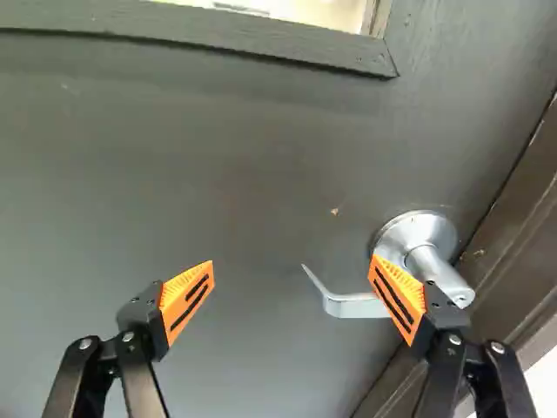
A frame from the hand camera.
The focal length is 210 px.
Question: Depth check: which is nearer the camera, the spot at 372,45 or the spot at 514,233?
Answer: For the spot at 372,45 versus the spot at 514,233, closer to the camera is the spot at 372,45.

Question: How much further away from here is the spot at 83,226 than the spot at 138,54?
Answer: The difference in camera distance, the spot at 83,226 minus the spot at 138,54, is 6.5 centimeters.

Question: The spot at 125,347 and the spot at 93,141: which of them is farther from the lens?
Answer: Of the two, the spot at 125,347 and the spot at 93,141, the farther is the spot at 93,141.

